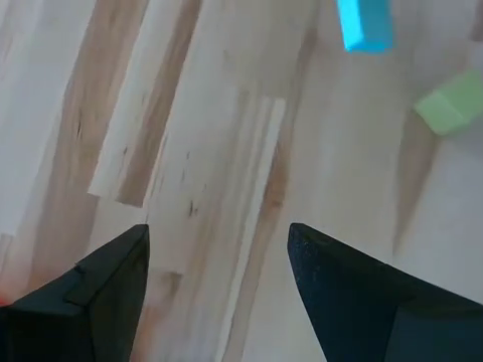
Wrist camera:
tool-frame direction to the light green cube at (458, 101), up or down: up
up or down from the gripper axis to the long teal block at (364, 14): up
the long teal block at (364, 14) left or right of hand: right
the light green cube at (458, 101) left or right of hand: right
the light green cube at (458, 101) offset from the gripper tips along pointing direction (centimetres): 14.1
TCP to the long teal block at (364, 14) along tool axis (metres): 0.134
